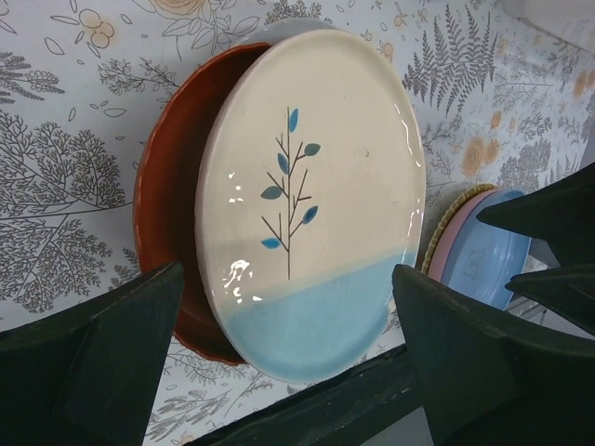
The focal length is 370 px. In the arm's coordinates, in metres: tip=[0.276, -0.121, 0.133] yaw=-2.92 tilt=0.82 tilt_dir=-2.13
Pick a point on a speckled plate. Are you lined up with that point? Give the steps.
Speckled plate: at (310, 194)
Spot straight below the gripper: (244, 245)
Gap right in the picture ≈ 0.050 m
Gap up in the picture ≈ 0.016 m
Picture right, in the arm's axes = (cos(yaw), sin(yaw)) = (cos(-2.92), sin(-2.92)) = (-0.976, -0.220)
Picture up, in the arm's axes = (-sin(yaw), cos(yaw)) = (0.220, -0.976)
Move = gap right × picture right + gap up × picture up = 0.050 × (-0.976, -0.220) + 0.016 × (0.220, -0.976) = (-0.045, -0.027) m
Goal = tip + move = (0.276, -0.121) + (-0.045, -0.027) = (0.231, -0.148) m
Distance to move = √((-0.045)² + (-0.027)²) = 0.052 m
Lined up (within 0.02 m)? 0.052 ≥ 0.02, so no
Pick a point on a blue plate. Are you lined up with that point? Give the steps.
Blue plate: at (488, 255)
Spot straight below the gripper: (244, 245)
Gap right in the picture ≈ 0.372 m
Gap up in the picture ≈ -0.116 m
Picture right, in the arm's axes = (cos(yaw), sin(yaw)) = (cos(-2.92), sin(-2.92)) = (-0.976, -0.220)
Picture up, in the arm's axes = (-sin(yaw), cos(yaw)) = (0.220, -0.976)
Move = gap right × picture right + gap up × picture up = 0.372 × (-0.976, -0.220) + (-0.116) × (0.220, -0.976) = (-0.389, 0.031) m
Goal = tip + move = (0.276, -0.121) + (-0.389, 0.031) = (-0.113, -0.090) m
Distance to move = √((-0.389)² + 0.031²) = 0.390 m
Lined up (within 0.02 m)? 0.390 ≥ 0.02, so no
